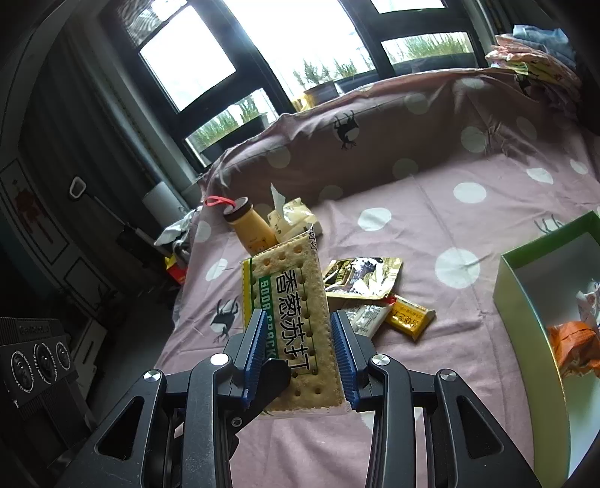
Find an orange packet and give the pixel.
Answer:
[574,342]

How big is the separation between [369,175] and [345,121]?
0.502 ft

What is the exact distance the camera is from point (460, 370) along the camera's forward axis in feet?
0.572

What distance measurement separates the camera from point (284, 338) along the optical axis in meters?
0.119

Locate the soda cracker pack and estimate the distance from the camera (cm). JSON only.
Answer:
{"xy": [296, 312], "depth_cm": 12.2}

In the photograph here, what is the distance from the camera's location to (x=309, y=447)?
18.8 cm

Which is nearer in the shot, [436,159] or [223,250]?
[436,159]

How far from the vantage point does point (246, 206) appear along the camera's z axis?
0.429 meters

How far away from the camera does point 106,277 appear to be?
67.40 inches

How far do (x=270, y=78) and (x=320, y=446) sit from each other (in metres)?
1.342

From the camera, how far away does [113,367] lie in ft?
4.103

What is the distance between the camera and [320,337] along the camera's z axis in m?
0.111

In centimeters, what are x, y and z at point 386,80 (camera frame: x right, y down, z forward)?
(24.2, -48.3, 46.4)

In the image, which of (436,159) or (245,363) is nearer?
(245,363)

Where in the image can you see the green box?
[525,319]

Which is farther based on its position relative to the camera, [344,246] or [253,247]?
[253,247]

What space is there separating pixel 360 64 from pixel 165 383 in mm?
1404

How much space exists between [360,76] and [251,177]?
0.931 metres

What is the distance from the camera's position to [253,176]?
628 mm

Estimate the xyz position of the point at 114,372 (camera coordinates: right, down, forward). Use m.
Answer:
(-1.425, 0.893, 1.198)
